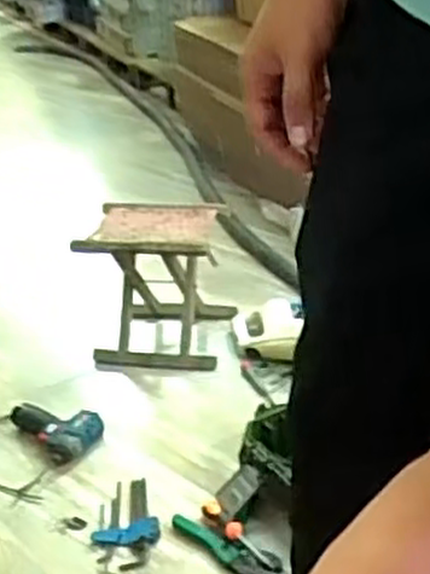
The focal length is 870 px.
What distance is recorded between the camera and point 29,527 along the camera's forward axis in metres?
1.513

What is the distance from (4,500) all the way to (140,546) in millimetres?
307

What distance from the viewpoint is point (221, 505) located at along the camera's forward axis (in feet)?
4.737

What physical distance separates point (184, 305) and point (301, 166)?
1.374 metres

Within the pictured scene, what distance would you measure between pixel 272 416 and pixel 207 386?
35.8 centimetres

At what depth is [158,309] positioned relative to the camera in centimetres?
211.1

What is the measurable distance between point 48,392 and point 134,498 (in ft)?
1.309

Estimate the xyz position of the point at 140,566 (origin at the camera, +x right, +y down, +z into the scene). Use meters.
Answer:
(-0.121, 0.452, 1.390)

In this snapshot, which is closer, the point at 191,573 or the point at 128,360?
the point at 191,573

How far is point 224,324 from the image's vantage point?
2054 mm

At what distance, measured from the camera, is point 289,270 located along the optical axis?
7.799ft

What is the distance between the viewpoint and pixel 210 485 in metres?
1.562

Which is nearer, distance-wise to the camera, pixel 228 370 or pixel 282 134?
pixel 282 134

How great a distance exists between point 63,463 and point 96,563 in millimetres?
284

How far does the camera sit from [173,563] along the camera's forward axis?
4.517 ft

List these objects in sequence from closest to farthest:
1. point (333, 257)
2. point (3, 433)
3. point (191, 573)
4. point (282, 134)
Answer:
point (333, 257) → point (282, 134) → point (191, 573) → point (3, 433)

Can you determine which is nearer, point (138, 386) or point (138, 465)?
point (138, 465)

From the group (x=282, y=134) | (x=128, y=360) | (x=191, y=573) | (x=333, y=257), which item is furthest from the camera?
(x=128, y=360)

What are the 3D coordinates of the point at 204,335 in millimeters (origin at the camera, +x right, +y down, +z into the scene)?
(-23, 113, 2022)

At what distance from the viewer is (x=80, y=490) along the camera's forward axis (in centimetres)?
158.3

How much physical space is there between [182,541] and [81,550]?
17.3cm

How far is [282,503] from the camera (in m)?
1.413

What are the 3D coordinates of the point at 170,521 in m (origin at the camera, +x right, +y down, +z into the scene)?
(-0.077, 0.404, 1.485)
